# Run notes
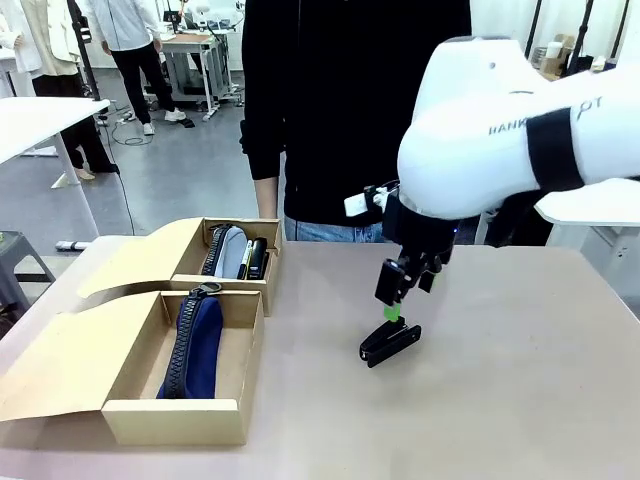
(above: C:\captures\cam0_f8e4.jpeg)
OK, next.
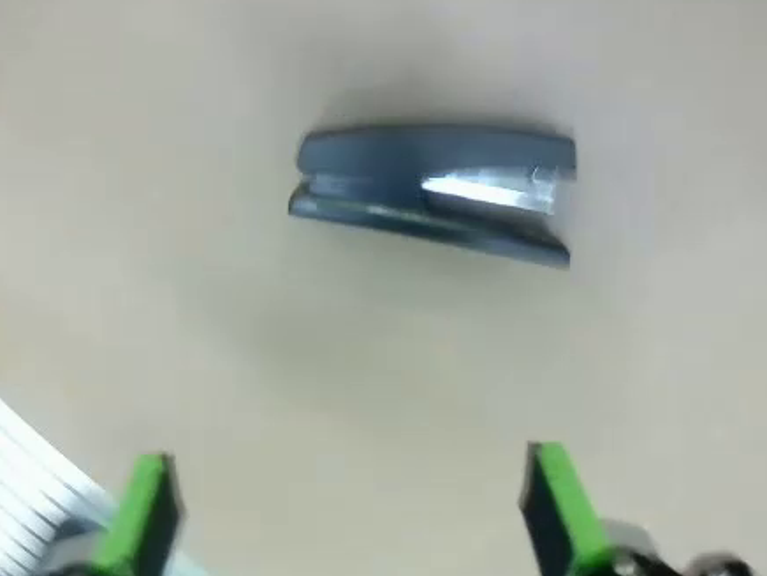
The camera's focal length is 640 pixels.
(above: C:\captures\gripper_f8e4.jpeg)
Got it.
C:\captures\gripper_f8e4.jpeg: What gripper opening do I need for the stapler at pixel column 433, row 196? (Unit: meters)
approximately 0.049 meters
